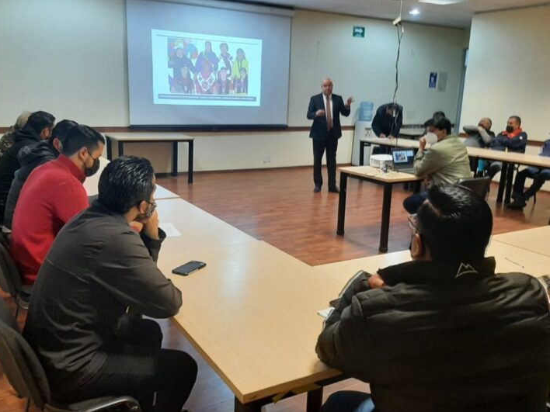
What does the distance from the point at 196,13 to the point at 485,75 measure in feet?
16.3

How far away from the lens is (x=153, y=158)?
7.52 metres

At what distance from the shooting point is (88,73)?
6.72 metres

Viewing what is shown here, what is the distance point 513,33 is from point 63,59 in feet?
22.7

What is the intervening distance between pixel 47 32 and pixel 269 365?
6.55 meters

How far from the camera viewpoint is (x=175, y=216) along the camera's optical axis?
2.75 m

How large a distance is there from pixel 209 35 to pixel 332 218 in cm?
391

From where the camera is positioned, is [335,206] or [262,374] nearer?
[262,374]

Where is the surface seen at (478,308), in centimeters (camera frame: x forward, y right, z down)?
(103, 44, 22)

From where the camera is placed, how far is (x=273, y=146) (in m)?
8.59

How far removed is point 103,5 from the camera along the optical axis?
663cm

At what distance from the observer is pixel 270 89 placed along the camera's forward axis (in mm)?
8216

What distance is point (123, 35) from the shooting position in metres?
6.86

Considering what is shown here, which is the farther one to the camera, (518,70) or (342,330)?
(518,70)

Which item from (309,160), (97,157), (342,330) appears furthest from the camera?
(309,160)

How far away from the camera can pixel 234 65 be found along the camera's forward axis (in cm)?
782

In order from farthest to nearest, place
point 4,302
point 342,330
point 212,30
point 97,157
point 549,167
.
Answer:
1. point 212,30
2. point 549,167
3. point 97,157
4. point 4,302
5. point 342,330

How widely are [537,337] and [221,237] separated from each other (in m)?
1.56

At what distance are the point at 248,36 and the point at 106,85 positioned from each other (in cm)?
247

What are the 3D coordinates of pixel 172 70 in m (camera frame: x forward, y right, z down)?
(7.32, -1.60, -2.09)

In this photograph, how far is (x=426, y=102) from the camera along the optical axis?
391 inches

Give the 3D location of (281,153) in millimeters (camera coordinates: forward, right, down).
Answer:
(8698, 118, -966)
